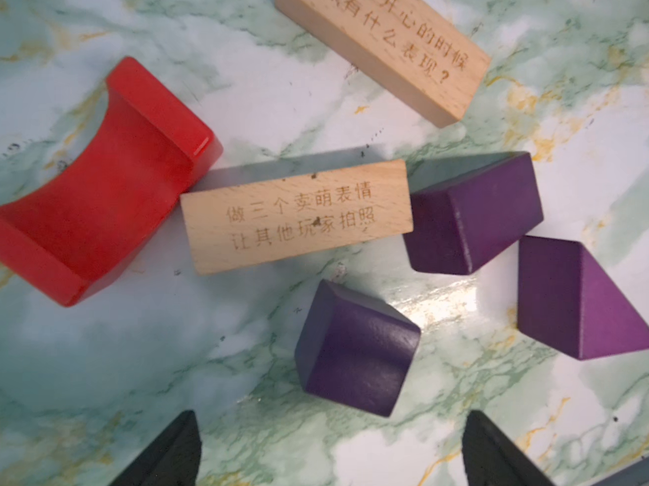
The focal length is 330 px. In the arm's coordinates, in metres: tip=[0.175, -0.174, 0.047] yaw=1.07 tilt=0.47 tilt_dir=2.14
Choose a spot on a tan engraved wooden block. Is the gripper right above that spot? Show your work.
Tan engraved wooden block: at (297, 214)
Where the gripper would land: (314, 399)
Offset right in the picture ≈ -0.004 m
Offset up in the picture ≈ 0.057 m
Picture right, in the arm's axes = (cos(yaw), sin(yaw)) = (cos(1.07), sin(1.07)) = (0.480, 0.877)
Picture up, in the arm's axes = (-sin(yaw), cos(yaw)) = (-0.877, 0.480)
Move = offset right × picture right + offset up × picture up = -0.004 × (0.480, 0.877) + 0.057 × (-0.877, 0.480) = (-0.052, 0.024) m
Target = tip + move = (0.175, -0.174) + (-0.052, 0.024) = (0.123, -0.150) m
Distance to move = √((-0.052)² + 0.024²) = 0.057 m
Lined up (within 0.02 m)? 0.057 ≥ 0.02, so no
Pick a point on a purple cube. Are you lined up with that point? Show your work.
Purple cube: at (352, 346)
Where the gripper would land: (314, 399)
Offset right in the picture ≈ 0.013 m
Offset up in the picture ≈ 0.016 m
Picture right, in the arm's axes = (cos(yaw), sin(yaw)) = (cos(1.07), sin(1.07)) = (0.480, 0.877)
Picture up, in the arm's axes = (-sin(yaw), cos(yaw)) = (-0.877, 0.480)
Move = offset right × picture right + offset up × picture up = 0.013 × (0.480, 0.877) + 0.016 × (-0.877, 0.480) = (-0.008, 0.019) m
Target = tip + move = (0.175, -0.174) + (-0.008, 0.019) = (0.167, -0.155) m
Distance to move = √((-0.008)² + 0.019²) = 0.021 m
Lined up (within 0.02 m)? 0.021 ≥ 0.02, so no
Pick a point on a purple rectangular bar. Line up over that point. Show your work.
Purple rectangular bar: at (471, 211)
Where the gripper would land: (314, 399)
Offset right in the picture ≈ 0.057 m
Offset up in the picture ≈ 0.059 m
Picture right, in the arm's axes = (cos(yaw), sin(yaw)) = (cos(1.07), sin(1.07)) = (0.480, 0.877)
Picture up, in the arm's axes = (-sin(yaw), cos(yaw)) = (-0.877, 0.480)
Move = offset right × picture right + offset up × picture up = 0.057 × (0.480, 0.877) + 0.059 × (-0.877, 0.480) = (-0.024, 0.078) m
Target = tip + move = (0.175, -0.174) + (-0.024, 0.078) = (0.151, -0.096) m
Distance to move = √((-0.024)² + 0.078²) = 0.082 m
Lined up before moving (within 0.02 m)? 0.082 ≥ 0.02, so no
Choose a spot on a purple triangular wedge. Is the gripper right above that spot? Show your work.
Purple triangular wedge: at (581, 301)
Where the gripper would land: (314, 399)
Offset right in the picture ≈ 0.098 m
Offset up in the picture ≈ 0.027 m
Picture right, in the arm's axes = (cos(yaw), sin(yaw)) = (cos(1.07), sin(1.07)) = (0.480, 0.877)
Picture up, in the arm's axes = (-sin(yaw), cos(yaw)) = (-0.877, 0.480)
Move = offset right × picture right + offset up × picture up = 0.098 × (0.480, 0.877) + 0.027 × (-0.877, 0.480) = (0.023, 0.099) m
Target = tip + move = (0.175, -0.174) + (0.023, 0.099) = (0.198, -0.075) m
Distance to move = √(0.023² + 0.099²) = 0.102 m
Lined up (within 0.02 m)? 0.102 ≥ 0.02, so no
